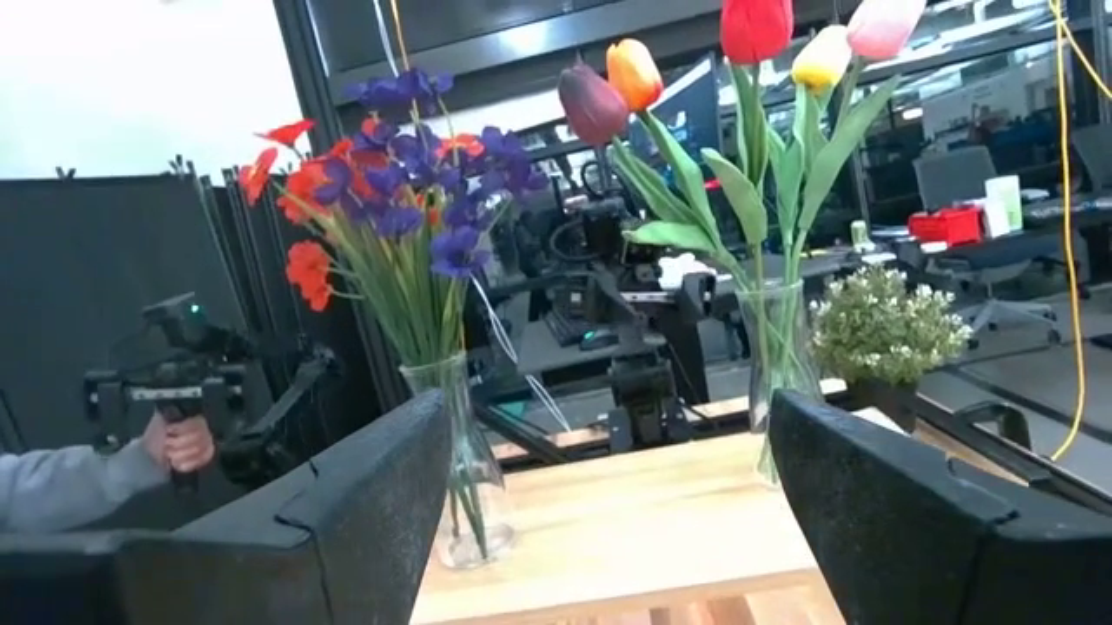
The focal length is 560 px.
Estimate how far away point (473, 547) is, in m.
0.389
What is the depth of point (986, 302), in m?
3.509
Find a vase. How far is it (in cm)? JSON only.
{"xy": [473, 530], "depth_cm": 38.9}
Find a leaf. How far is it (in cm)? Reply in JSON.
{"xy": [739, 190], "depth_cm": 33.6}
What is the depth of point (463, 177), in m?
0.344
